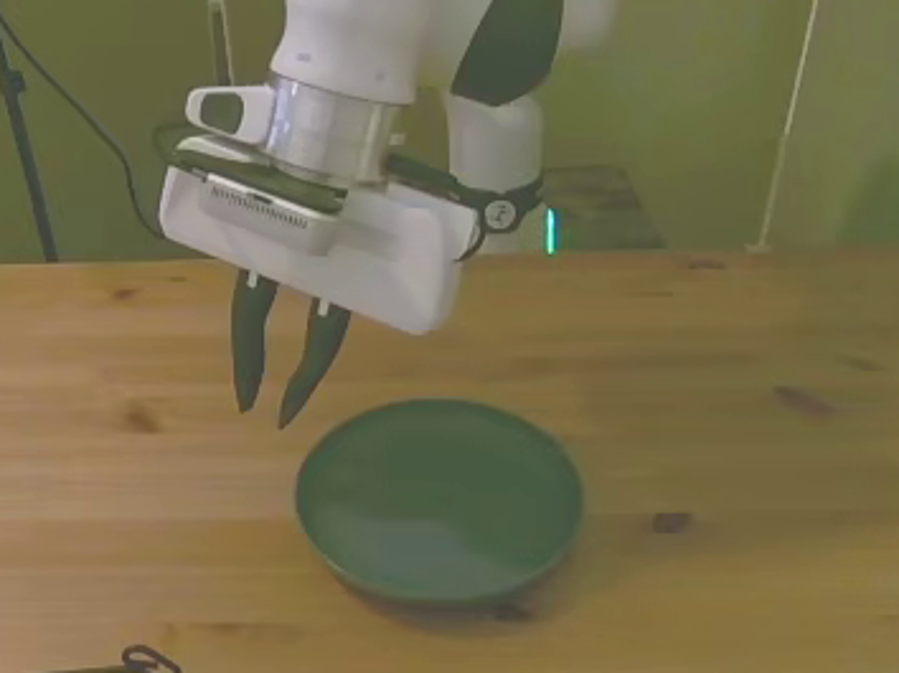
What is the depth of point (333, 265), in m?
0.587
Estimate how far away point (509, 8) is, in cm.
59.5
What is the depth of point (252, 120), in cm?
56.7
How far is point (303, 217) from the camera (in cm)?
59.2
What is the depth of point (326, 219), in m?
0.586
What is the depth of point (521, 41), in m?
0.598
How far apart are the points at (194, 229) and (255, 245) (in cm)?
4.5
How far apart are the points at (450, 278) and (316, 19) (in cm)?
16.2
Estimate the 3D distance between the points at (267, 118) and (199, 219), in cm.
9.3
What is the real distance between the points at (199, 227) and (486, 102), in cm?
20.2
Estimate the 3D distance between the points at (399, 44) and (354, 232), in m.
0.110
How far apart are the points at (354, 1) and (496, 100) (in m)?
0.146
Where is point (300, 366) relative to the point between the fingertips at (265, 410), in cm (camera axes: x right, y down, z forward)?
2.5, -3.0, -3.2
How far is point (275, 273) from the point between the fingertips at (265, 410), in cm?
10.1
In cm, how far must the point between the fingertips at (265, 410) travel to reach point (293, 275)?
10.4
